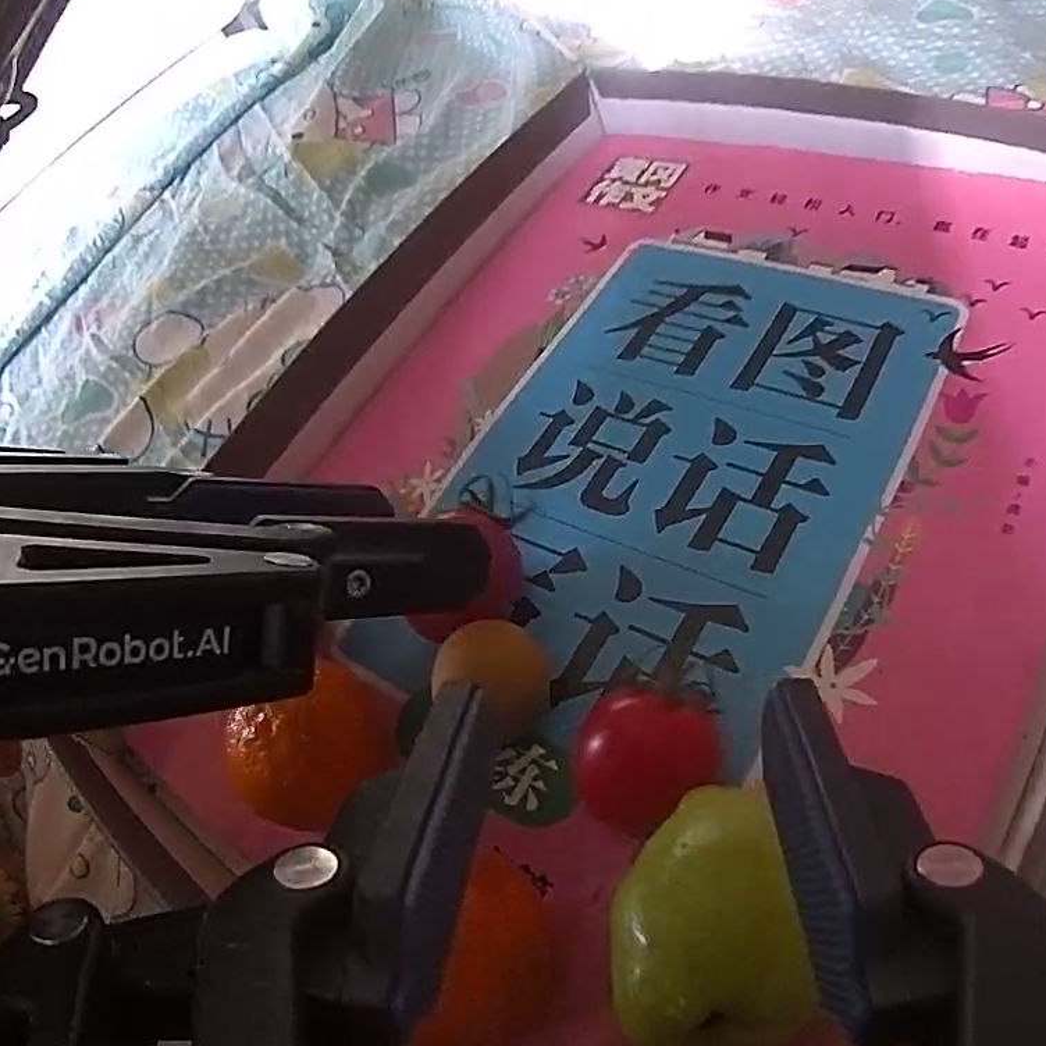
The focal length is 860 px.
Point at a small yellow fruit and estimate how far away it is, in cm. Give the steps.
Location: (493, 655)
Opposite edges: (448, 638), (547, 710)
Size in pixels = sqrt((547 - 448)**2 + (710 - 638)**2) = 122 px
True size ~ 2.6 cm
Distance = focal length * true size / size in pixels = 860 * 2.6 / 122 = 18.3 cm
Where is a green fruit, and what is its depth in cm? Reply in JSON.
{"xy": [710, 945], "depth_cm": 11.6}
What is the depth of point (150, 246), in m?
0.392
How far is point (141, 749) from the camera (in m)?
0.204
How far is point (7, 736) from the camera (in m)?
0.073
